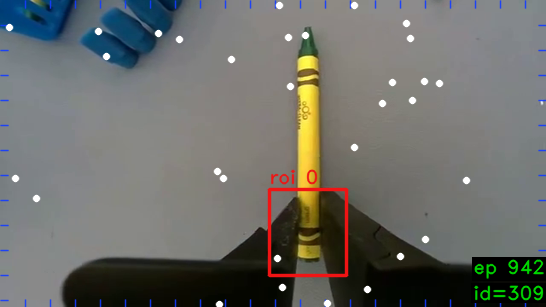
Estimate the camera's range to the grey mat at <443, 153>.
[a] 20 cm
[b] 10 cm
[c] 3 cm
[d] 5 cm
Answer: [b] 10 cm
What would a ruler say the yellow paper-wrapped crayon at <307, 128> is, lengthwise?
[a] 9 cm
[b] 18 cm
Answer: [a] 9 cm
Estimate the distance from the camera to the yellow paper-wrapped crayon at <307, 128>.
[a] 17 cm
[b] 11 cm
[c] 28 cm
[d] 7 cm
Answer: [b] 11 cm
